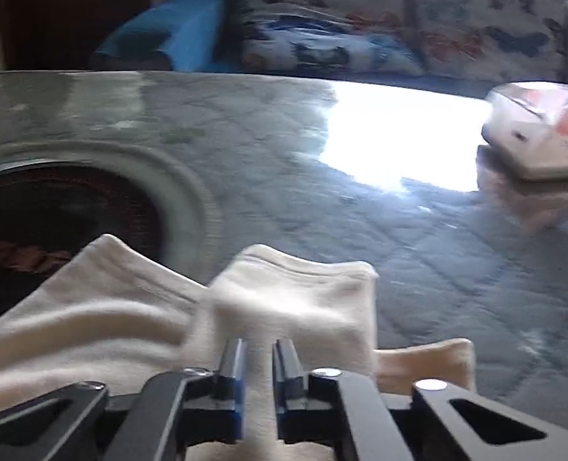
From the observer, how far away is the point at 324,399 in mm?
96

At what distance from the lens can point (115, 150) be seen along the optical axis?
0.390 metres

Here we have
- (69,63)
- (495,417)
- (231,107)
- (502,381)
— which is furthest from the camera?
(69,63)

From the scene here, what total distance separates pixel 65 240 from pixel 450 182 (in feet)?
0.938

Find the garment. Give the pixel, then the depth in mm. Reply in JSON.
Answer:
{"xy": [100, 323], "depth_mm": 199}

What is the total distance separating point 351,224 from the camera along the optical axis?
31.4cm

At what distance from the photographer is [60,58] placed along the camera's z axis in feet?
7.191

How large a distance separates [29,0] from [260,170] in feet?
7.923

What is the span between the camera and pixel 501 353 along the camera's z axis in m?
0.228

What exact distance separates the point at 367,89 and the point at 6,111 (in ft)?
1.315

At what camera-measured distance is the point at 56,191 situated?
34.0 cm

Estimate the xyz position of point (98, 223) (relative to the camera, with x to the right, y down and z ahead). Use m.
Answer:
(-0.126, -0.005, 0.312)

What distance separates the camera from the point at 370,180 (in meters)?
0.358

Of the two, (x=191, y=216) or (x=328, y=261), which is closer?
(x=328, y=261)

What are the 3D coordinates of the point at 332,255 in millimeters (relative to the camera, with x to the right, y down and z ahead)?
(29, 15, 287)

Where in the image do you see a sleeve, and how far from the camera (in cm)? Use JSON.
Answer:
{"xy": [302, 297], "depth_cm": 21.0}

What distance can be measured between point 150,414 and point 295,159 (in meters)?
0.318

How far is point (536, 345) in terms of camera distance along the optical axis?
0.760 feet

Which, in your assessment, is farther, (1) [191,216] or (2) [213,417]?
(1) [191,216]
